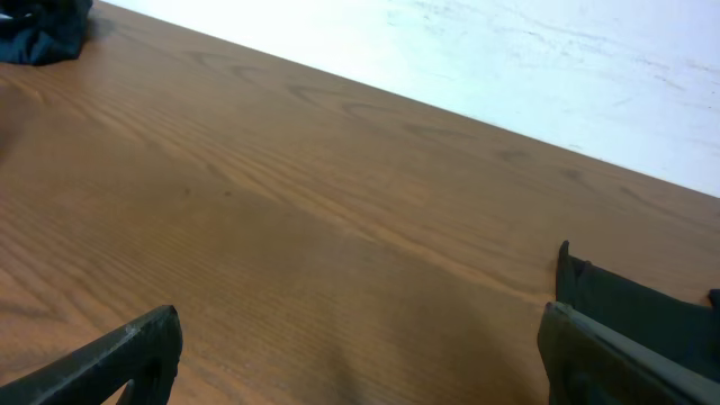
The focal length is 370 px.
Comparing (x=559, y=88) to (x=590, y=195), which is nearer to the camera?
(x=590, y=195)

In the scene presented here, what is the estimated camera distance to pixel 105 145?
0.390 m

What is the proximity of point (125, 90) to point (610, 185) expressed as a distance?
2.196 ft

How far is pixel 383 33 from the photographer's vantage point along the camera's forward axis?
0.574 meters

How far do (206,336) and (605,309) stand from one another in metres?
0.323

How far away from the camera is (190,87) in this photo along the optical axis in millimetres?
523

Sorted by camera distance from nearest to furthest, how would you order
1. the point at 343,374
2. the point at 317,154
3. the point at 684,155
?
the point at 343,374 < the point at 317,154 < the point at 684,155

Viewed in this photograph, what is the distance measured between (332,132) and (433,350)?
1.015 ft

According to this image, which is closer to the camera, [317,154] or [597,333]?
[597,333]

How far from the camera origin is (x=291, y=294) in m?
0.284

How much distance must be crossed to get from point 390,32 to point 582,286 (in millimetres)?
443

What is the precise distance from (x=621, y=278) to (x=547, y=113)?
0.285 metres

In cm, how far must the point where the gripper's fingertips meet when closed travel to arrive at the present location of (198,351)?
18.9

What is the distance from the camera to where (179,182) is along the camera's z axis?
0.362 metres

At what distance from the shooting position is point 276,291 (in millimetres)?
284

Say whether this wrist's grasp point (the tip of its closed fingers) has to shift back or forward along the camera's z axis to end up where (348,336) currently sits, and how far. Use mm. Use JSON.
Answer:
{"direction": "forward", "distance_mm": 169}

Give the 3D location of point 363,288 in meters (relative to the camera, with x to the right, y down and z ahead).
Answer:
(0.006, 0.072, 0.300)

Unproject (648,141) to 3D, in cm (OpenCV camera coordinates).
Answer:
(41.0, -8.4, 50.8)

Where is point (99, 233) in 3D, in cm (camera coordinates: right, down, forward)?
(-21.3, 2.7, 30.0)

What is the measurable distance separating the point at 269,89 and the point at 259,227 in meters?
0.300

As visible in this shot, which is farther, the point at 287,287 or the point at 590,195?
the point at 590,195

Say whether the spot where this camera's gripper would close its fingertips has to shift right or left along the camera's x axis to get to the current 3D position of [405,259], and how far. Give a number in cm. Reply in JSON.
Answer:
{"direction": "right", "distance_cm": 4.5}

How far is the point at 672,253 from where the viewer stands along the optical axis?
397mm

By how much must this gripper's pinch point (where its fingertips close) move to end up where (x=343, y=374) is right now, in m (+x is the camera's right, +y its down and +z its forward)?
(-0.008, 0.081, 0.148)

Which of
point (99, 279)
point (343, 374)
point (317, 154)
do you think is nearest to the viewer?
point (343, 374)

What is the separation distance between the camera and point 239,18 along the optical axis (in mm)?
670

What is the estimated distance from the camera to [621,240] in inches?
15.77
